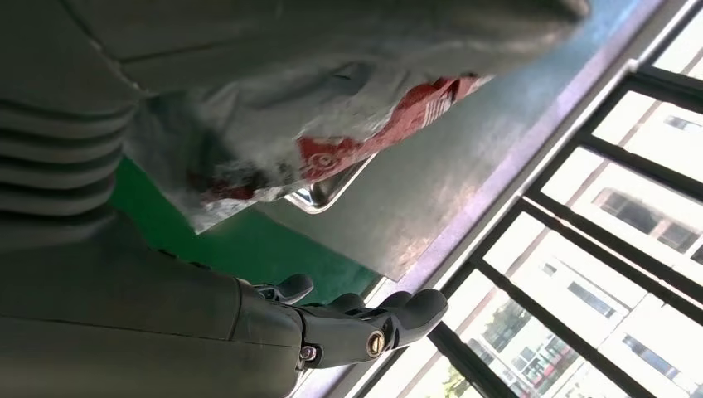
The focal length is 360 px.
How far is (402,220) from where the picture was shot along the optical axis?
428 millimetres

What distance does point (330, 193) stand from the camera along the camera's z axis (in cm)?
23.7

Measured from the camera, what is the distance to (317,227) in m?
0.36

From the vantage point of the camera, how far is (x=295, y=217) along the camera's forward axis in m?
0.33

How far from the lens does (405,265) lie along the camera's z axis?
50.2 cm

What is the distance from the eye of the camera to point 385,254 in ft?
1.49
